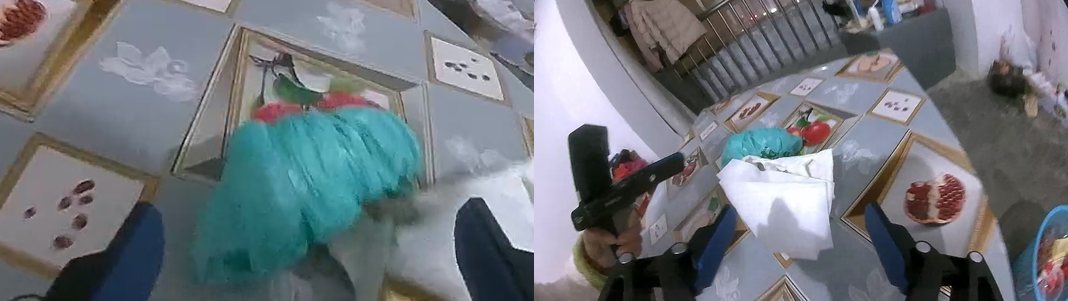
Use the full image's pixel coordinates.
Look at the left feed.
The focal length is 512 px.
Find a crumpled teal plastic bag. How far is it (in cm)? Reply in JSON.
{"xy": [310, 193], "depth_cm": 18.2}
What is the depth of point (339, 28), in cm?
36.8
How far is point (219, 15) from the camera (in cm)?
33.9
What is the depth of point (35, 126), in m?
0.225
